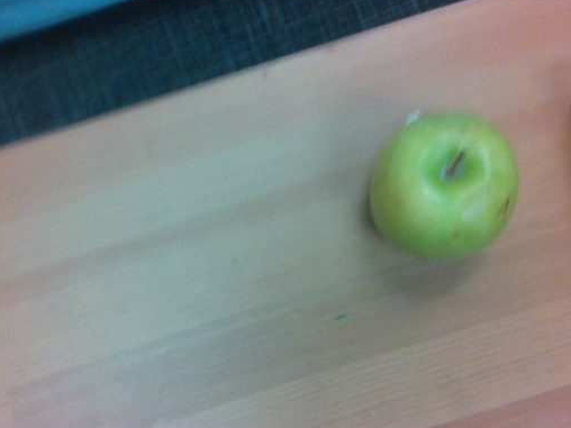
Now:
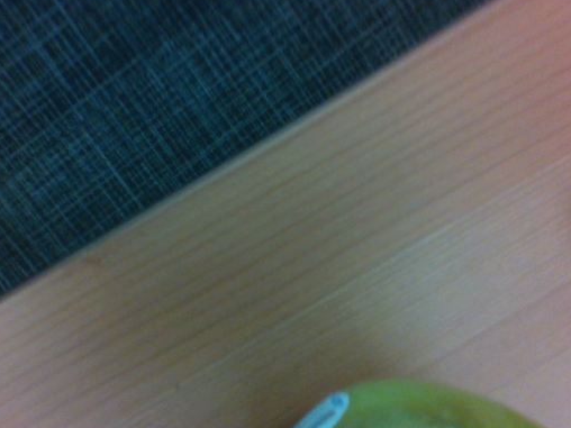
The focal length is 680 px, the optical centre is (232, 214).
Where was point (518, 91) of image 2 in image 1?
[519, 19]
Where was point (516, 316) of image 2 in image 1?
[503, 117]
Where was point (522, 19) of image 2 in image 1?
out of view
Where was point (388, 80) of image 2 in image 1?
[465, 3]
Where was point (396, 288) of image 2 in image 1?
[452, 92]
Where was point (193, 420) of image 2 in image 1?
[350, 132]
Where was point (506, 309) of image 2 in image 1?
[499, 113]
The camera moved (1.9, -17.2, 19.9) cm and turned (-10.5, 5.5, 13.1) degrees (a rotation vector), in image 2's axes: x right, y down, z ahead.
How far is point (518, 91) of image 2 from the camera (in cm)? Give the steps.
In image 1: (519, 19)
Lens distortion: small
Corrected for the turn = (519, 19) rotated by (10.5, -5.5, -13.1) degrees = (397, -172)
Parallax in y = -172 − 91 = -263 px
Pixels from centre = -172 − 214 = -386 px
Depth = (focal length × move down − pixels from centre × move ahead) / parallax = (680 × (-17.2) − (-386) × 19.9) / (-263) = (-11696 − (-7681.4)) / (-263) = -4014.6 / (-263) = 15.3 cm
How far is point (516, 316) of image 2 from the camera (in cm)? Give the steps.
In image 1: (503, 117)
Lens distortion: small
Corrected for the turn = (503, 117) rotated by (10.5, -5.5, -13.1) degrees = (399, -63)
Parallax in y = -63 − 316 = -379 px
Pixels from centre = -63 − 214 = -277 px
Depth = (focal length × move down − pixels from centre × move ahead) / parallax = (680 × (-17.2) − (-277) × 19.9) / (-379) = (-11696 − (-5512.3)) / (-379) = -6183.7 / (-379) = 16.3 cm
